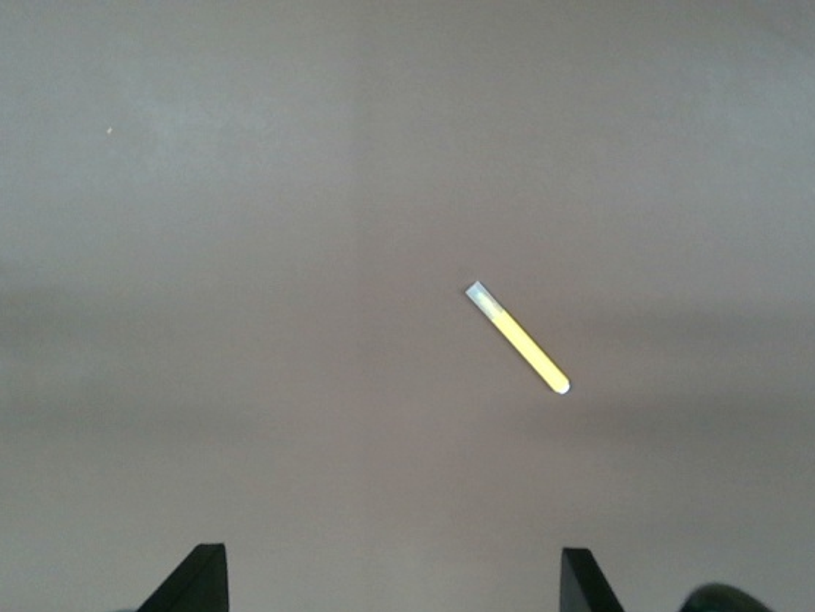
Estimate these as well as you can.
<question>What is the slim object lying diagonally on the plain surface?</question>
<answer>It looks like a yellow marker or pen with a pale, translucent section at one end.</answer>
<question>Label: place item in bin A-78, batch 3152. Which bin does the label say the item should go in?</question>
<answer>The item should go in bin A-78.</answer>
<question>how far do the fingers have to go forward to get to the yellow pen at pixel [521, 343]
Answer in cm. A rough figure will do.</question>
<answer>~36cm</answer>
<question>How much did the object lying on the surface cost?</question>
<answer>Can't tell from the photo.</answer>
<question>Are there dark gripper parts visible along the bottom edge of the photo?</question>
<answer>Yes, there are.</answer>
